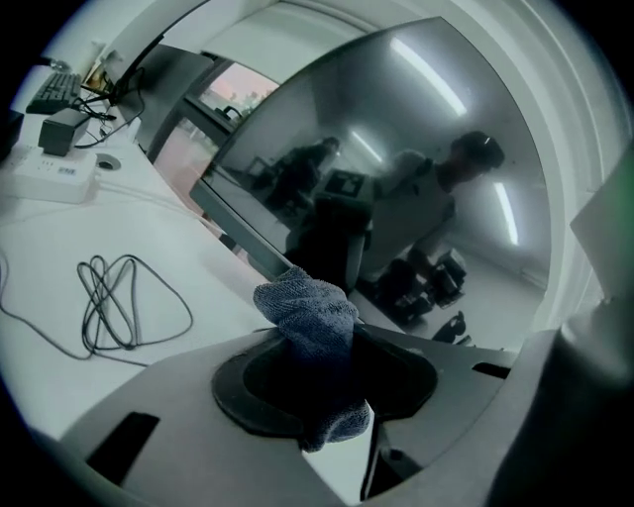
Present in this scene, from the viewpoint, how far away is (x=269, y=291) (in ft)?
0.310

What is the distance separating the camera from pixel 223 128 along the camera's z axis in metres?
0.435

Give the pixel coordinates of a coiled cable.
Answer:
(119, 302)

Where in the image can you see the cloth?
(312, 336)

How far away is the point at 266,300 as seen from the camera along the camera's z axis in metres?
0.093

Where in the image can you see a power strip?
[54, 178]
